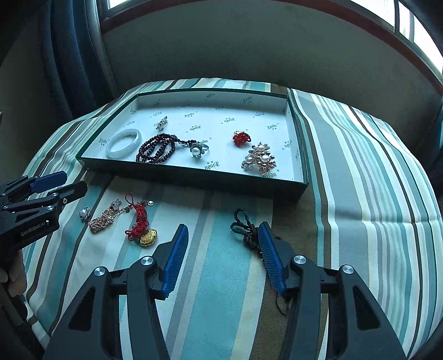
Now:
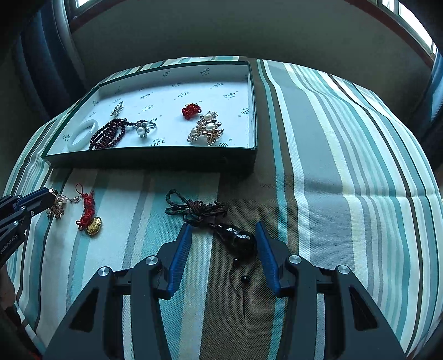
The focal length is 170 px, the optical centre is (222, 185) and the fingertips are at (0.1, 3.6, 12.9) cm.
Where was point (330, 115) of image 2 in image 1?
[353, 151]
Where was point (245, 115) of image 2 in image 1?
[287, 148]
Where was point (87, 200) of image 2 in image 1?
[140, 211]
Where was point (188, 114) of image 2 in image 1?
[239, 142]
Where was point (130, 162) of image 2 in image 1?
[185, 180]
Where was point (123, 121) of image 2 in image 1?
[173, 138]
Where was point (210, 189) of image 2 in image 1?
[265, 213]
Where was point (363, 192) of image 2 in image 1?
[377, 219]
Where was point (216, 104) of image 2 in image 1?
[262, 135]
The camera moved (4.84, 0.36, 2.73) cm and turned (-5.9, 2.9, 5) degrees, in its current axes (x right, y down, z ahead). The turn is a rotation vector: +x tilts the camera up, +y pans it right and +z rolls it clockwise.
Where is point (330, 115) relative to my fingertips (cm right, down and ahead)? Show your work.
In image 1: (353, 151)
Lens distortion: too large to triangulate
Depth by eye ≈ 20.3 cm
Right of the camera ≈ 16.4 cm
Down from the camera ≈ -10.6 cm
Offset = (right, down, depth) - fingertips = (16.4, -10.6, 20.3) - (0.1, 3.6, 12.9) = (16.3, -14.2, 7.4) cm
Would the fingertips close on that exact spot? no
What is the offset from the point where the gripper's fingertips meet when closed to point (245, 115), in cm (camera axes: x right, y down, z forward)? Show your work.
In image 1: (287, 148)
Lens distortion: too large to triangulate
Depth by eye ≈ 19.9 cm
Right of the camera ≈ 2.9 cm
Down from the camera ≈ -8.9 cm
Offset = (right, down, depth) - fingertips = (2.9, -8.9, 19.9) - (0.1, 3.6, 12.9) = (2.8, -12.5, 7.0) cm
Would the fingertips close on that exact spot? no
